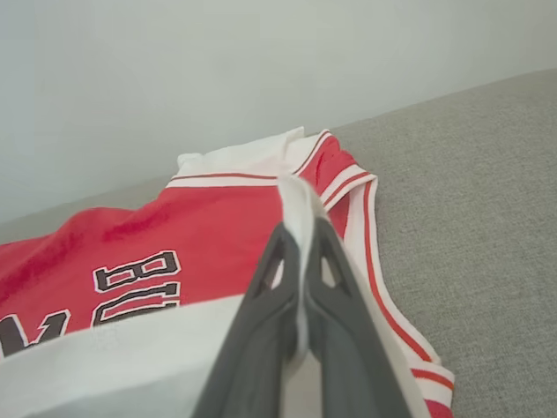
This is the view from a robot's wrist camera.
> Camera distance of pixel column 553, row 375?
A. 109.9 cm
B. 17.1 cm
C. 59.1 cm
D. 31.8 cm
B. 17.1 cm
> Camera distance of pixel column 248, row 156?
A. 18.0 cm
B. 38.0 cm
B. 38.0 cm
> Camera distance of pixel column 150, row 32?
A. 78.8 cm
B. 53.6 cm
B. 53.6 cm
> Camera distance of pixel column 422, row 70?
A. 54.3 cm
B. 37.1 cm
A. 54.3 cm
